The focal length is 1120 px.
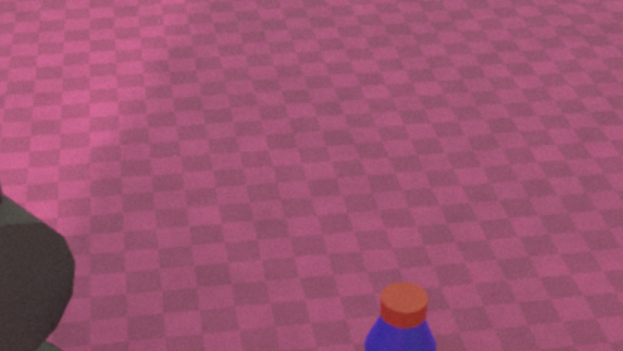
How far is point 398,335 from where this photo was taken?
703 mm

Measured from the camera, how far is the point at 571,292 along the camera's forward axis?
3.010 feet

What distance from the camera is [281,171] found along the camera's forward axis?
1060mm

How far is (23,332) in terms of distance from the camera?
2.255ft

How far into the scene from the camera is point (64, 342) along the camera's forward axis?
858mm
